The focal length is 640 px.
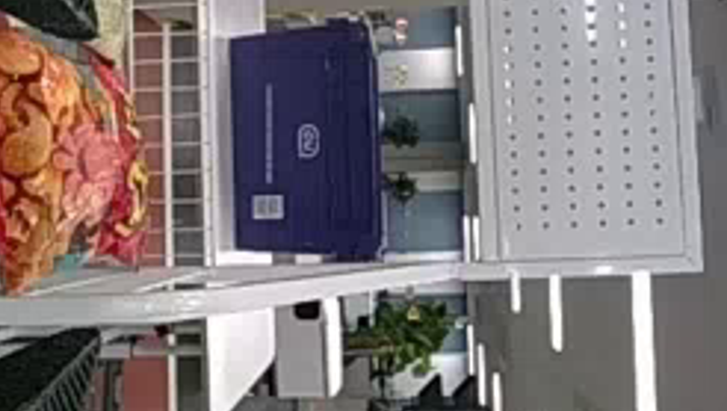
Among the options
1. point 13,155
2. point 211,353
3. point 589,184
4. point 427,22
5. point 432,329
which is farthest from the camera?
point 432,329

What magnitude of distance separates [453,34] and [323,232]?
6.139 metres

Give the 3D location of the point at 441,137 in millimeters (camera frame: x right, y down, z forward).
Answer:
(926, -820, 7697)

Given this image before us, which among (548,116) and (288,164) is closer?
(548,116)

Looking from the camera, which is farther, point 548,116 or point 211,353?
point 211,353

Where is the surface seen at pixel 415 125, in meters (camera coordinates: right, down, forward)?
(0.609, -0.962, 7.693)

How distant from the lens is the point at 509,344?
8.209 meters

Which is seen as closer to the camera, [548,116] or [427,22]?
[548,116]

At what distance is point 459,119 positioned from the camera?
7688 mm

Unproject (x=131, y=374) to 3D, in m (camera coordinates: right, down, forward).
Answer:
(-0.775, 0.560, 2.134)

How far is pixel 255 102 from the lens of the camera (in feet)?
4.804

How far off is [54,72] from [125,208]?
12.2 cm

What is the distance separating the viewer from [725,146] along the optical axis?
301.7cm

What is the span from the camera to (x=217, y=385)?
139.2 cm

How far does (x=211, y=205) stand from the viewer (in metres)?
1.354

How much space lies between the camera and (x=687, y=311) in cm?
354.3

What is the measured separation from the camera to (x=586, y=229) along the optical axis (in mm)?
582

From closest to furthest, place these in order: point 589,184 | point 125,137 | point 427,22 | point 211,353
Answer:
point 125,137
point 589,184
point 211,353
point 427,22

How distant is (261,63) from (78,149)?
1.113 m

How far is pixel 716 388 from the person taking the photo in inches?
128.65

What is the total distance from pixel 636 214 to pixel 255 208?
3.318 feet

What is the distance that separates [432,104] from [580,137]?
7.203 metres

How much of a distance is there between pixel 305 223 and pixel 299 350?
2.108 metres
